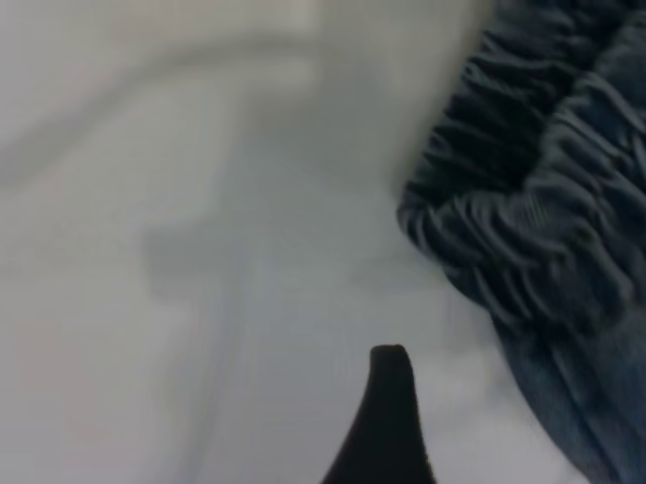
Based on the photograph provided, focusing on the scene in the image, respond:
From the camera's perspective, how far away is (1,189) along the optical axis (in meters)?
0.142

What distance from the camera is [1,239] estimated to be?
0.145 m

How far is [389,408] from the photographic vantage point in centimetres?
9.9

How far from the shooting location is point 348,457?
87 millimetres
